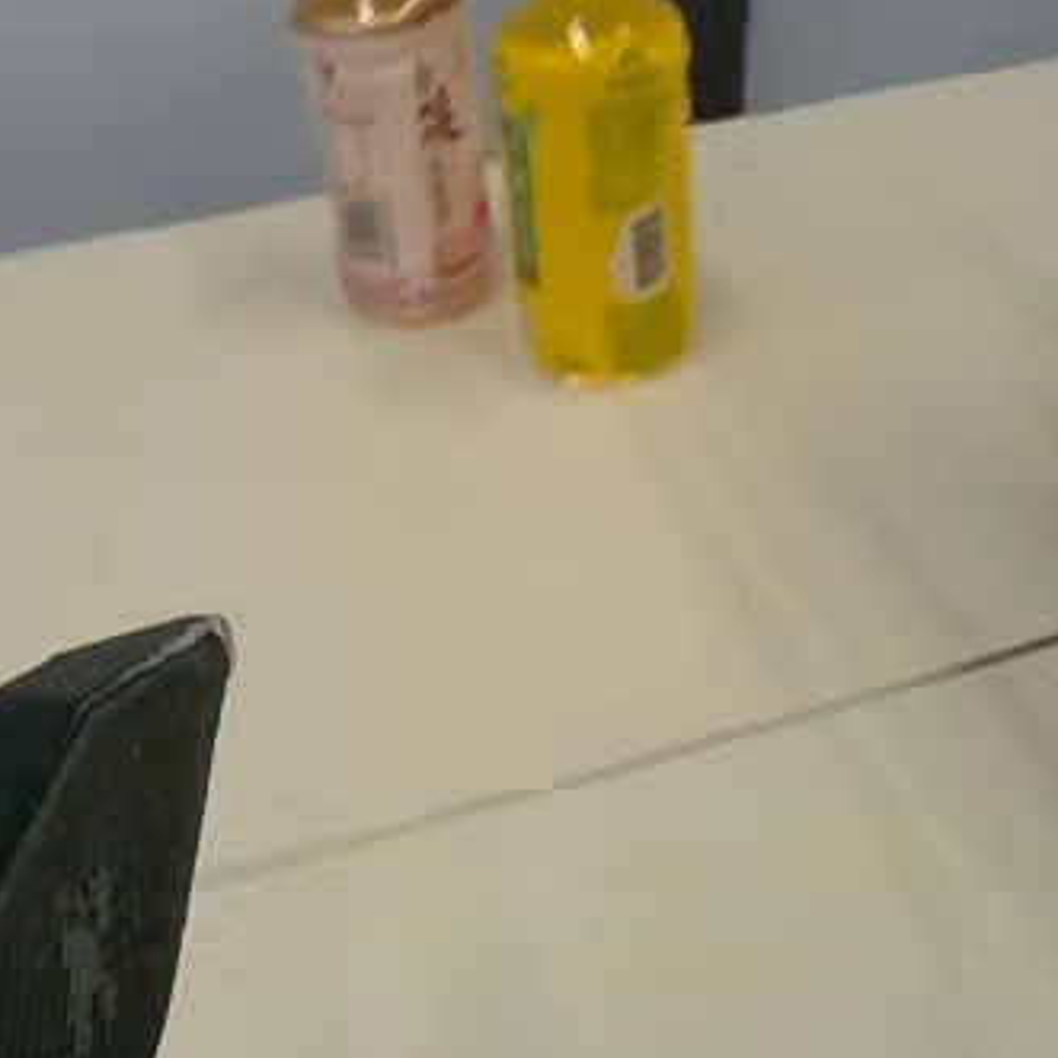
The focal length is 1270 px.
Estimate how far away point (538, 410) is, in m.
0.429
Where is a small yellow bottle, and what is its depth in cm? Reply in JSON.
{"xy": [599, 135], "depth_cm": 37.9}
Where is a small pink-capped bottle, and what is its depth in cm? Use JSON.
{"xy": [385, 103], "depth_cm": 43.0}
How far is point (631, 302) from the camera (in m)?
0.414
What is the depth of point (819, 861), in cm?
27.1
